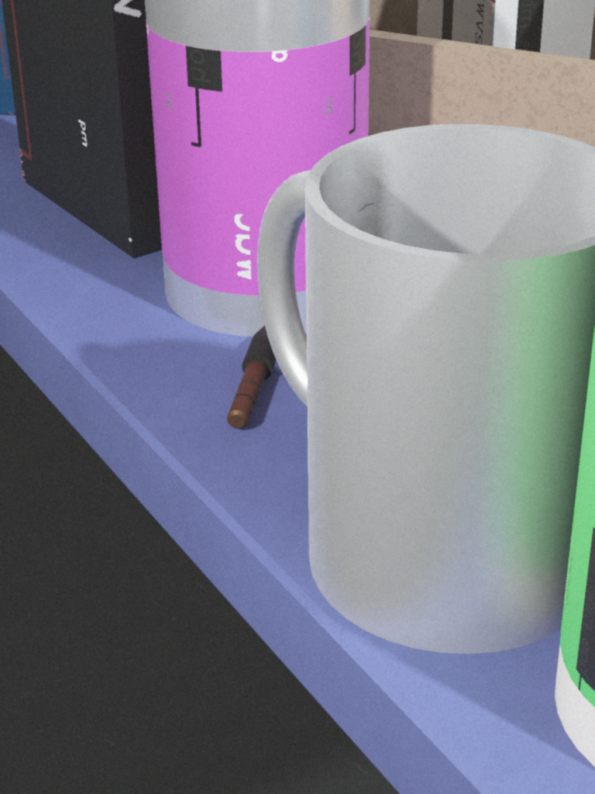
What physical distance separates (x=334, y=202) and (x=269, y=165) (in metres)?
0.105

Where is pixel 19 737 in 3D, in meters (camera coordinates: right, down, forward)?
(-0.287, 0.351, 1.470)

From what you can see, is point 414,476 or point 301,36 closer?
point 414,476

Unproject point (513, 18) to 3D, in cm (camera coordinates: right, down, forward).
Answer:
(7.8, -13.7, 51.7)

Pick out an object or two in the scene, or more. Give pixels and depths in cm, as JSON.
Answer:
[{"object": "mug", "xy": [439, 374], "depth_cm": 29.0}]

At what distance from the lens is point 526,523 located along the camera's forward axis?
31.1 centimetres

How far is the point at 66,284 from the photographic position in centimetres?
48.9

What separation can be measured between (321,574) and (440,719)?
0.050 meters

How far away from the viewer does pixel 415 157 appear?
13.24 inches

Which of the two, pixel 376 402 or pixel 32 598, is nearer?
pixel 376 402

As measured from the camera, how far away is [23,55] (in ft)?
1.720

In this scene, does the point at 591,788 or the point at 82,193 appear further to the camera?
the point at 82,193

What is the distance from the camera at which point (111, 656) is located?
1.572 meters

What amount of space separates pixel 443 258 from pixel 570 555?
6.8cm

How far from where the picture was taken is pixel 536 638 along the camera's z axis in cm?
33.1

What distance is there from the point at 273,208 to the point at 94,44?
0.150 m

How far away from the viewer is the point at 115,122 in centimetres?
48.1

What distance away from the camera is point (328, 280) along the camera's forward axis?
0.298 meters
